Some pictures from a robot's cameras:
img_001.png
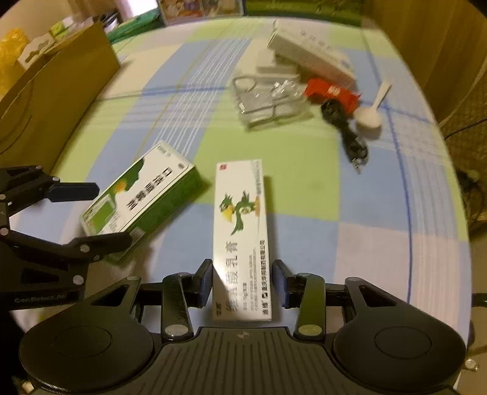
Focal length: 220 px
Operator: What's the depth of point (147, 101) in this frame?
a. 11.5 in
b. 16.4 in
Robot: a.
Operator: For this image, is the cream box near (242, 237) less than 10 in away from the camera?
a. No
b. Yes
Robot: b.
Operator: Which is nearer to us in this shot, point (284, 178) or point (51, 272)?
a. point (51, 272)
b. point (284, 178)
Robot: a.
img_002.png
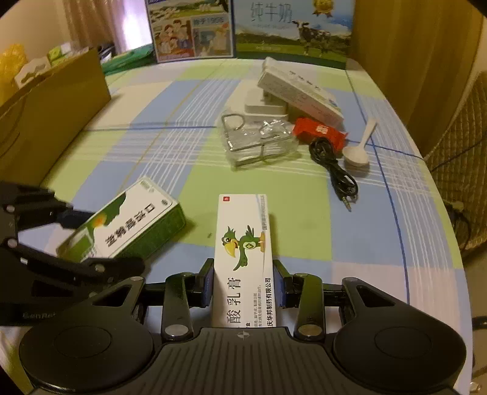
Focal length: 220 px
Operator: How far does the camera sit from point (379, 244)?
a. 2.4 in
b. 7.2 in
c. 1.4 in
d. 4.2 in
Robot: b.
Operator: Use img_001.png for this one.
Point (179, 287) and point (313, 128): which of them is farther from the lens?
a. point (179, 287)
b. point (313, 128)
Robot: b.
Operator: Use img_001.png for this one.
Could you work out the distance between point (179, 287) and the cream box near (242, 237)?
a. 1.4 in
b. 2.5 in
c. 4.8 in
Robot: b.
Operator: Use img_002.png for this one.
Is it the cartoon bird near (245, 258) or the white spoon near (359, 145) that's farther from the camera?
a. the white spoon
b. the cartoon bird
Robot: a.
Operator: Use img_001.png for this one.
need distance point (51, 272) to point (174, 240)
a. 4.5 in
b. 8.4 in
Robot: a.
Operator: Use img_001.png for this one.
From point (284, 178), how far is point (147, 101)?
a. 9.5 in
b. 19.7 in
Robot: a.
